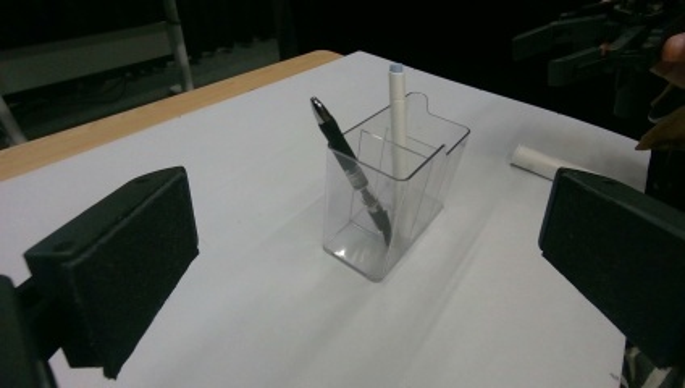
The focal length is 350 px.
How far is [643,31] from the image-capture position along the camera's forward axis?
29.9 centimetres

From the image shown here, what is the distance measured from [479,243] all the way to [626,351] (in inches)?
4.91

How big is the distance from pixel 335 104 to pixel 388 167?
10.73 inches

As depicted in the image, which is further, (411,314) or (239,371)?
(411,314)

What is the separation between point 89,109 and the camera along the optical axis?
179.7 cm

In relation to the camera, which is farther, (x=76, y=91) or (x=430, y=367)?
(x=76, y=91)

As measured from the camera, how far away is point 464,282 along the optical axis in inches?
11.18

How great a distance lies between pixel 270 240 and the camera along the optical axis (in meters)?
0.30

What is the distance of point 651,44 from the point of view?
0.29 meters

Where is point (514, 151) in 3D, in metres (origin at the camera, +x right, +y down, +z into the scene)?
(0.221, -0.056, 0.449)

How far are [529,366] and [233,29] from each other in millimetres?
2797

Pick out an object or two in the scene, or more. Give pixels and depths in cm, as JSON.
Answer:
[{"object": "holder", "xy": [396, 194], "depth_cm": 22.3}]

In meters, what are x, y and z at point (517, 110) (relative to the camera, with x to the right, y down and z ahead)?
(0.272, -0.130, 0.542)

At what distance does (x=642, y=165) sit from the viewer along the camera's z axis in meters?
0.44

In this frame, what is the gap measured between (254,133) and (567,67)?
1.097 feet

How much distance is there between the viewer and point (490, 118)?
1.684 feet

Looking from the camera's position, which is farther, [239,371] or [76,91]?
[76,91]

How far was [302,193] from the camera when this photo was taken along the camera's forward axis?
35.6cm
